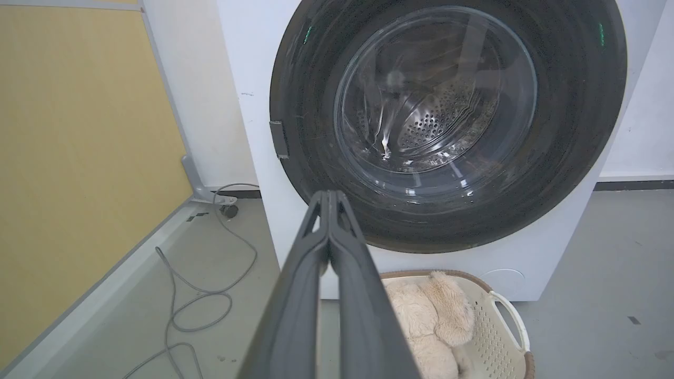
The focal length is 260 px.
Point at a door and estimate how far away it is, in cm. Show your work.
Pixel: (568, 131)
Edges: (271, 126), (613, 126)
Size in the image = 613 - 271 = 342 px
Real size ≈ 48.5 cm
Depth = focal length · real size / size in the image = 260 · 48.5 / 342 = 36.9 cm
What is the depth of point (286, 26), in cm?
35.7
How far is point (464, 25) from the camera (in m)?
0.34
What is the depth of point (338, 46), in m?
0.36
